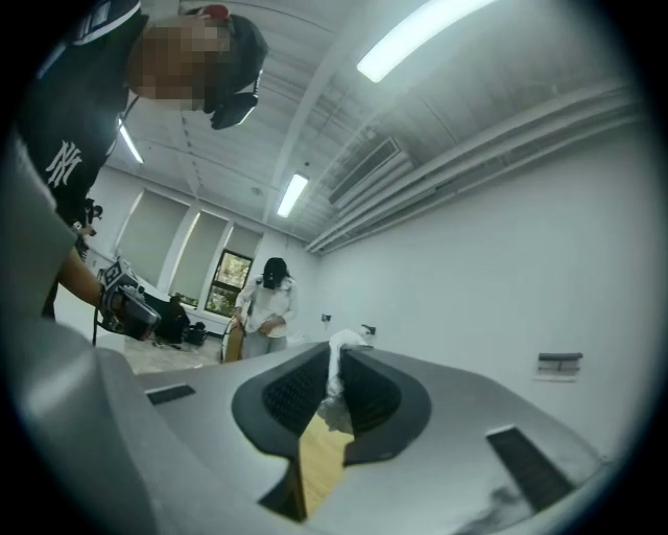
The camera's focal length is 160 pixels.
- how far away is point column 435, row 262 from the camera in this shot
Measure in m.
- Point column 435, row 262 appears at a camera distance of 1.32 m.
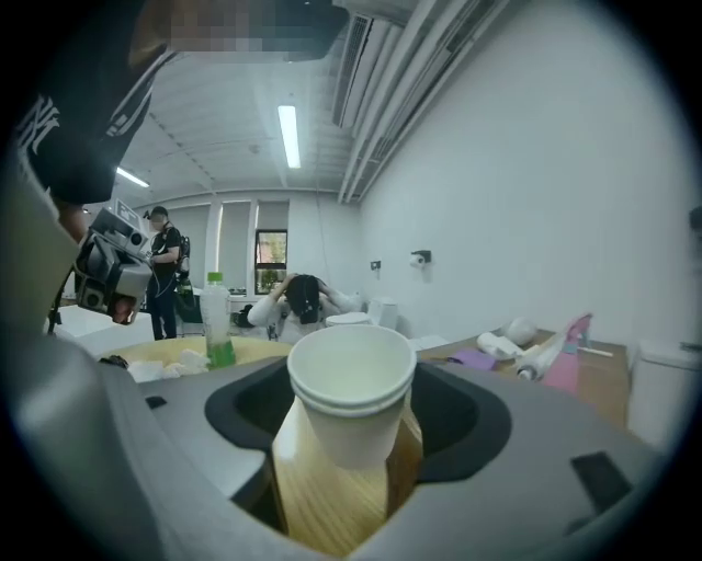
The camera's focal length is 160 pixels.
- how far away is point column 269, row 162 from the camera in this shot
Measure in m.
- Point column 269, row 162 appears at a camera distance of 2.31 m.
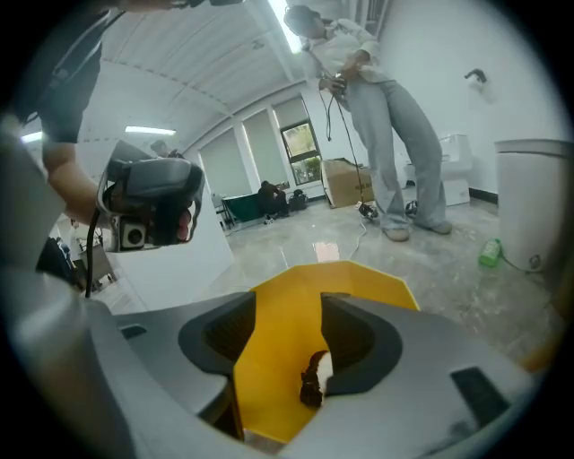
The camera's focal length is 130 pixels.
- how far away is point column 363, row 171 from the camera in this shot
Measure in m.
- Point column 363, row 171 appears at a camera distance of 1.49 m.
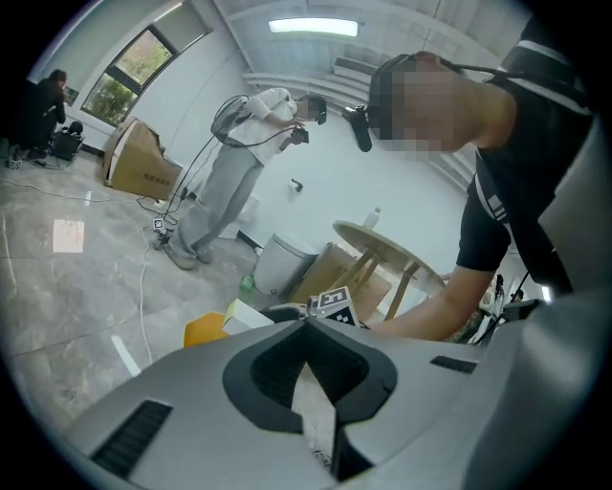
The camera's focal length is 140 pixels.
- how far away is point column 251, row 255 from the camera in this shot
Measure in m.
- Point column 251, row 255 appears at a camera distance of 1.63 m.
